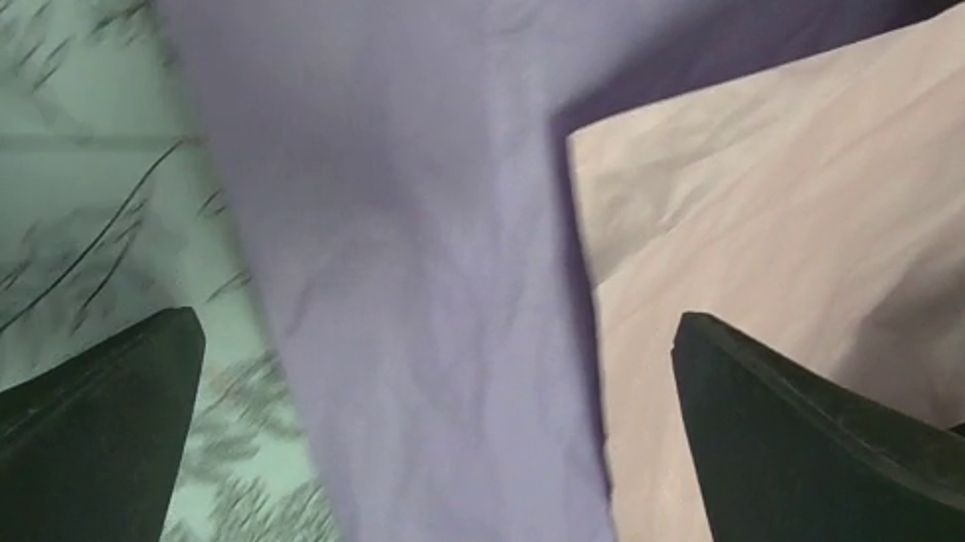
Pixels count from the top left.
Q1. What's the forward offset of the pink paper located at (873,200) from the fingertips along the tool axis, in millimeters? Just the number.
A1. 98

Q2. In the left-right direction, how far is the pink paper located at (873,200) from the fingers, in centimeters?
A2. 13.8 right

